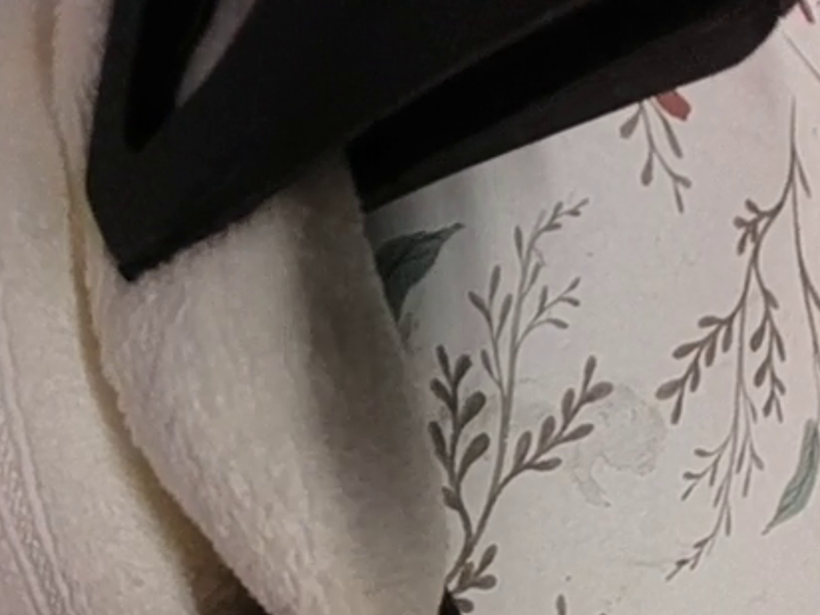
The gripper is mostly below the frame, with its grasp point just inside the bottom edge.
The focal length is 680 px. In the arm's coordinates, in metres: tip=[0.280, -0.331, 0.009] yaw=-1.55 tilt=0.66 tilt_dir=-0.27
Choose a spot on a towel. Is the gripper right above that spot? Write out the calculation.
Towel: pixel (28, 476)
Spot straight below the gripper: (363, 596)
Offset right in the picture ≈ -0.049 m
Offset up in the picture ≈ 0.018 m
Picture right, in the arm's axes = (cos(yaw), sin(yaw)) = (cos(-1.55), sin(-1.55)) = (0.021, -1.000)
Picture up, in the arm's axes = (-sin(yaw), cos(yaw)) = (1.000, 0.021)
Move = offset right × picture right + offset up × picture up = -0.049 × (0.021, -1.000) + 0.018 × (1.000, 0.021) = (0.017, 0.049) m
New position = tip + move = (0.280, -0.331) + (0.017, 0.049) = (0.297, -0.282) m
Length of the move = √(0.017² + 0.049²) = 0.052 m
Lined up (within 0.02 m)? 0.052 ≥ 0.02, so no
